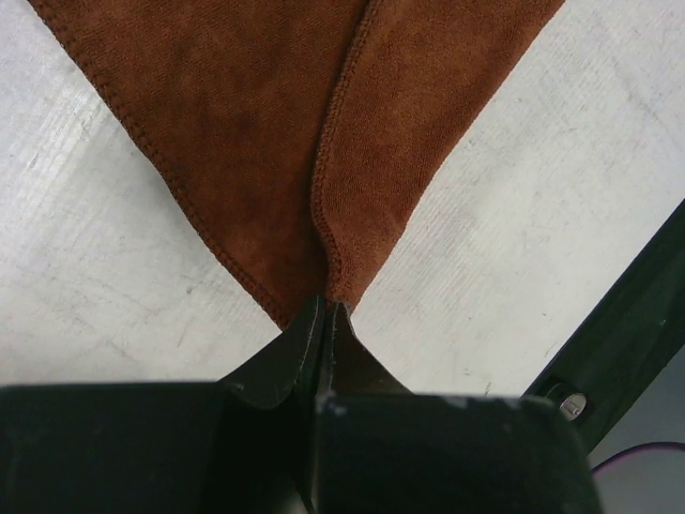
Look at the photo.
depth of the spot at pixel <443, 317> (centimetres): 28
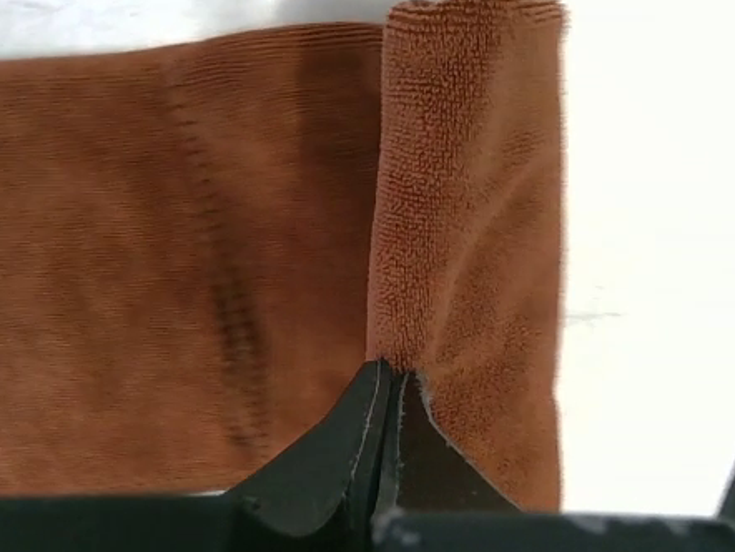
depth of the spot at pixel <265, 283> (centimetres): 21
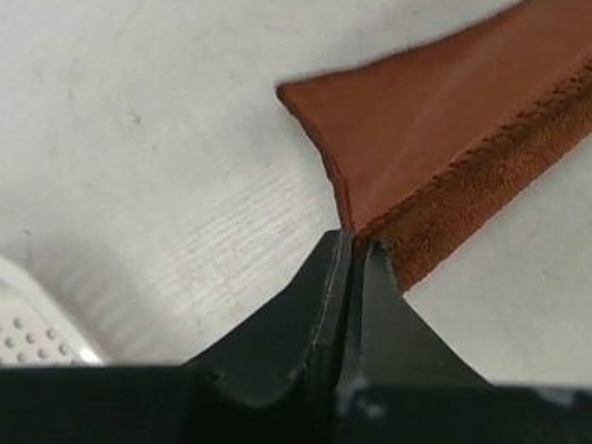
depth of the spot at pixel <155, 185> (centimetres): 43
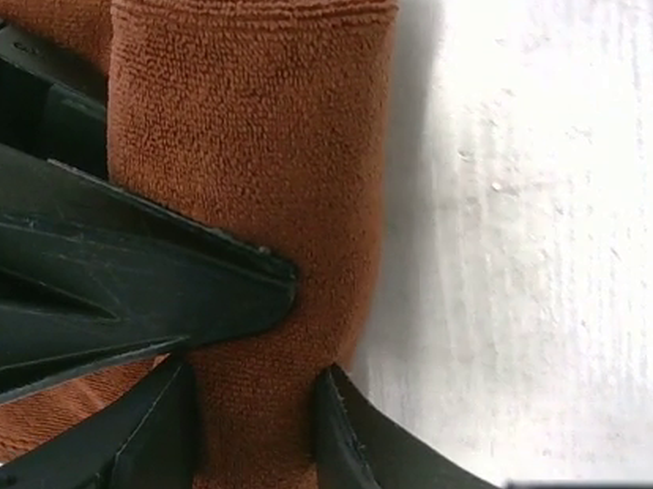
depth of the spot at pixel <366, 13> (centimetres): 12
